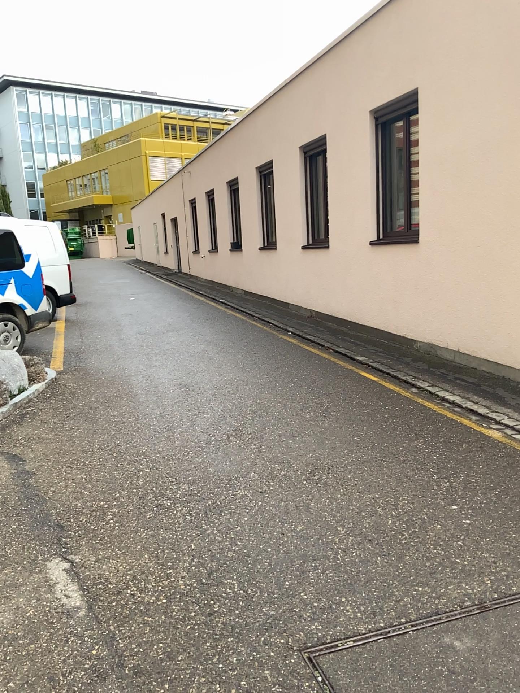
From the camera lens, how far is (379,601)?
2.44 meters

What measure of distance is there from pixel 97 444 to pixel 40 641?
6.95 feet

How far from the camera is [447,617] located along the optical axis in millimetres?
2330

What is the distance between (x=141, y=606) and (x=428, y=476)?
200 centimetres

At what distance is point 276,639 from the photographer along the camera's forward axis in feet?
7.33

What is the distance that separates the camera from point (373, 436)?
4.38m

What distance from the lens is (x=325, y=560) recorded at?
2.75 metres

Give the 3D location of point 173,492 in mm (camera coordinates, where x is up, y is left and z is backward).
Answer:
(-931, 517, -3484)

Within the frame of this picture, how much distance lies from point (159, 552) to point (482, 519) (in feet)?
5.63

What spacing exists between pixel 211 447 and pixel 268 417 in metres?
0.75

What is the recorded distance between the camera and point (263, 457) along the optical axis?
400cm

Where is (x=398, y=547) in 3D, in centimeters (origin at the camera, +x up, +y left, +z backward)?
(-103, -69, -284)

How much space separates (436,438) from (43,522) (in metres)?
2.80

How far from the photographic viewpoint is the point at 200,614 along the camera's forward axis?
2375 millimetres

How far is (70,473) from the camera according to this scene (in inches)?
148

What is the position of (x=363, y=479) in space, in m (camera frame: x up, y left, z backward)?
(-0.88, -0.66, -3.63)

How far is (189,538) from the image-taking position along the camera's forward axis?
2.96 meters
